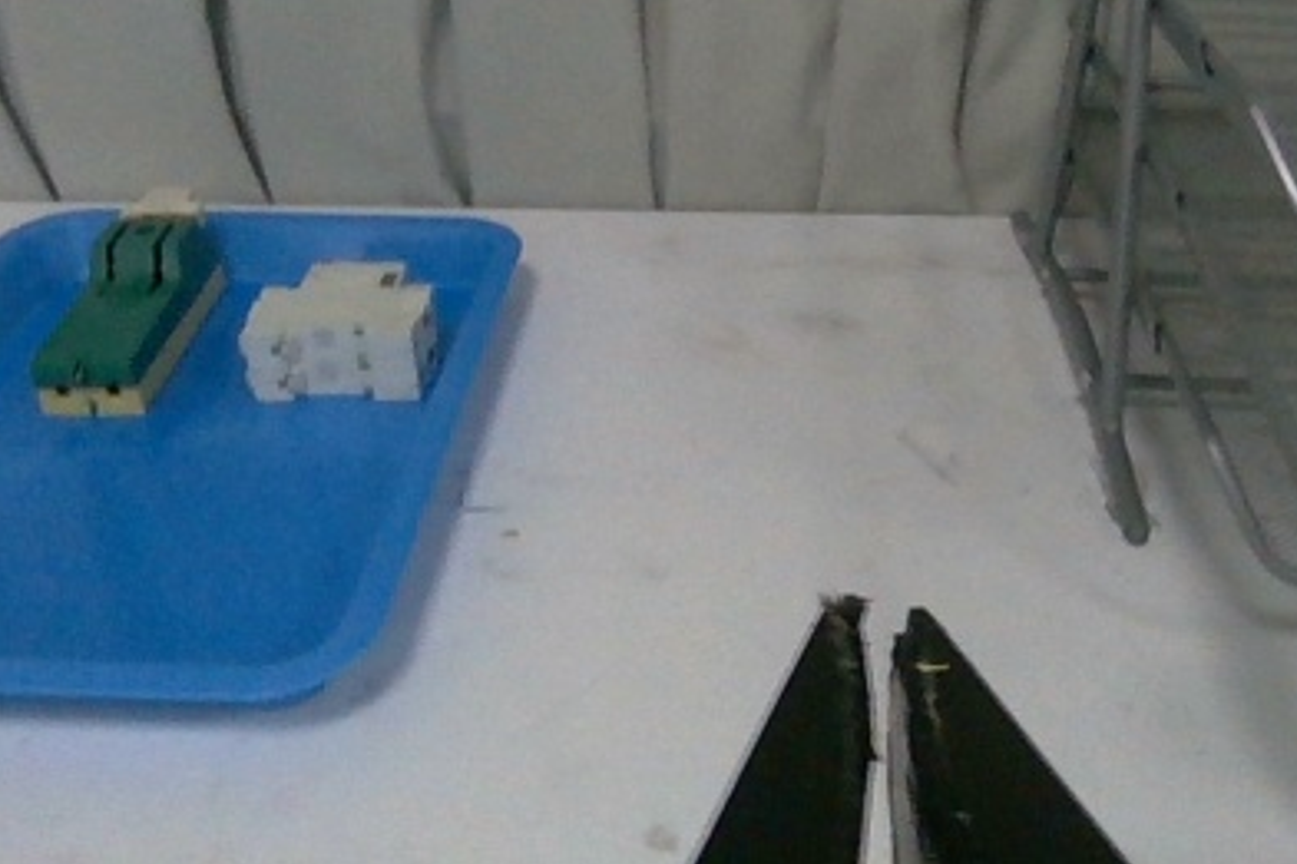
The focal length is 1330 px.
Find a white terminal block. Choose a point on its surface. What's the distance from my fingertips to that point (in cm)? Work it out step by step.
Where the fingertips would meet: pixel (852, 605), depth ≈ 10.2 cm
White terminal block: pixel (352, 332), depth ≈ 57.8 cm
Forward = object depth − fingertip depth = 57.8 − 10.2 = 47.6 cm
Right of the fingertips ≈ -17.7 cm
Down from the fingertips ≈ -1.9 cm
Total distance = √(forward² + right² + down²) = √(47.6² + (-17.7)² + (-1.9)²) = 50.8 cm
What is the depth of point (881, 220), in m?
0.768
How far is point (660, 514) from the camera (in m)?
0.532
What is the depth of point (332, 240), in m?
0.689
